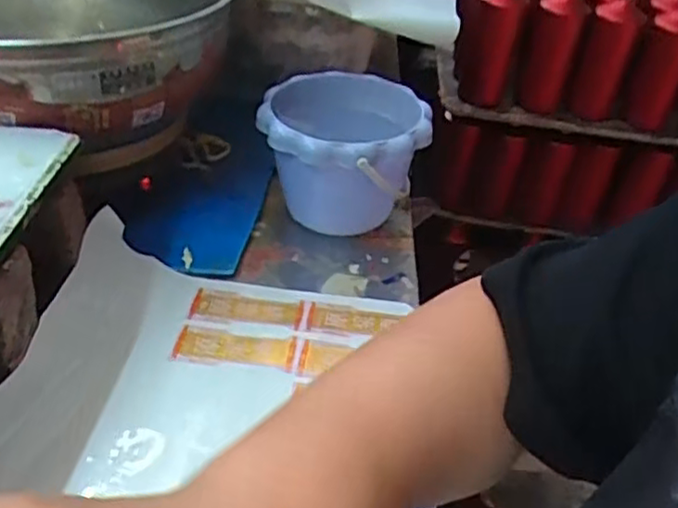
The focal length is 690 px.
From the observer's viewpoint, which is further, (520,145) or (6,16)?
(520,145)

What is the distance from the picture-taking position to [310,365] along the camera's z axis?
20.43 inches

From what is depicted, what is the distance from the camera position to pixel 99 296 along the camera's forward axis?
1.691 feet

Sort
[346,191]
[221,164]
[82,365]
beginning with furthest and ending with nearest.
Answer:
[221,164]
[346,191]
[82,365]

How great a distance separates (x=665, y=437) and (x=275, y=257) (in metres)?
0.420

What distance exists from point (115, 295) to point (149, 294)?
1.43 inches

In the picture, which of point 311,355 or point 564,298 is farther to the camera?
point 311,355

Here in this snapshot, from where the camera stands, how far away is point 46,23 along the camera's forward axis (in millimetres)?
614

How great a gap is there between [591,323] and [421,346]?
0.073 metres

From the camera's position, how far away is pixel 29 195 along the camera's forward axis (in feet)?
1.418

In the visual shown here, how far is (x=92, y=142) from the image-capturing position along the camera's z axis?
53.0 centimetres

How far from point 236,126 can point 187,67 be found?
356 millimetres

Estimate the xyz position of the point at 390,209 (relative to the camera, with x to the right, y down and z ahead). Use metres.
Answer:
(0.049, -0.041, 0.648)

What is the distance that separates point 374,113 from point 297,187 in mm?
103

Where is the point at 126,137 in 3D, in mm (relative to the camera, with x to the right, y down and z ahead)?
(-167, -92, 546)

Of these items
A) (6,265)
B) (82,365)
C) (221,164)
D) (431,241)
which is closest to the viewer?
(6,265)

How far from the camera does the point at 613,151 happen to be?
1.283m

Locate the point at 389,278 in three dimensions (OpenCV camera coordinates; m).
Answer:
(0.044, 0.022, 0.612)

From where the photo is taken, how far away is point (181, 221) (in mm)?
628

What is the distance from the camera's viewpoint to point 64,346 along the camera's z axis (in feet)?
1.546

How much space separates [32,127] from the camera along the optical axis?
1.631 feet

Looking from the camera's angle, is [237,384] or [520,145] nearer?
[237,384]

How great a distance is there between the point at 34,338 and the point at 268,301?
18.7cm
